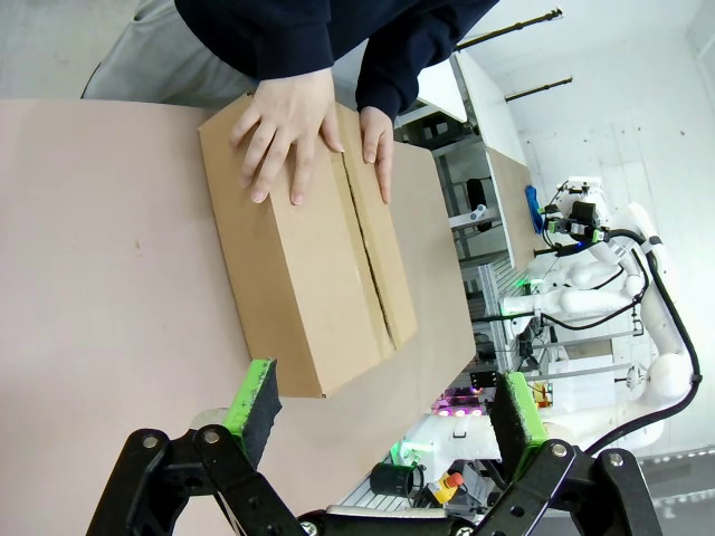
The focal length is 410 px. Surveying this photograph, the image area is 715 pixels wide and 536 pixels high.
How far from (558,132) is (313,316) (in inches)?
123.44

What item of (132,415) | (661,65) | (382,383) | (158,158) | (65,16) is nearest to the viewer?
(132,415)

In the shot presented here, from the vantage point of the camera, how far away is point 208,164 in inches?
18.39

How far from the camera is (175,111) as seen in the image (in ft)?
1.476

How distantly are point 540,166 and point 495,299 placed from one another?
1.708 m

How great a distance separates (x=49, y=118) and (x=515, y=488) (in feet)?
1.562

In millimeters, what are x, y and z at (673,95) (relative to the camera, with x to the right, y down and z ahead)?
(2435, -1383, 2218)

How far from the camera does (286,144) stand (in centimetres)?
41.0

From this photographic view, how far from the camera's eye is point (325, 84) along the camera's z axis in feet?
1.340

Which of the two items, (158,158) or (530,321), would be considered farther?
(530,321)

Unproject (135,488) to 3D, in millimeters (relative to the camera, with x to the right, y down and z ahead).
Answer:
(-51, 49, 74)

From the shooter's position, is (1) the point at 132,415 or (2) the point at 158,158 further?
(2) the point at 158,158

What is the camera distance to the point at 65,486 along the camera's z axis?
268 millimetres

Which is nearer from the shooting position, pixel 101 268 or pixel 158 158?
pixel 101 268

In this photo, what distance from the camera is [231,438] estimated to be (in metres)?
0.096

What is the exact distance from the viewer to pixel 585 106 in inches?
104.14

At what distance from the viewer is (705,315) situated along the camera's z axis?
2.315m

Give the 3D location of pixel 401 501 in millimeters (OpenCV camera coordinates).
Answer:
(110, 577, 912)

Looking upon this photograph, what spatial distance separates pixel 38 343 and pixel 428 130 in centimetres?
323.3

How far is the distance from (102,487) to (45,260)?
0.740 ft

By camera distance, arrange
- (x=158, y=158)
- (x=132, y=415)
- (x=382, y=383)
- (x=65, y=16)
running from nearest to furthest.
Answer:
(x=132, y=415)
(x=158, y=158)
(x=382, y=383)
(x=65, y=16)

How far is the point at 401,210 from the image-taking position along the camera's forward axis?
88.0 cm

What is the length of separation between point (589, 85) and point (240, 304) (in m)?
3.259
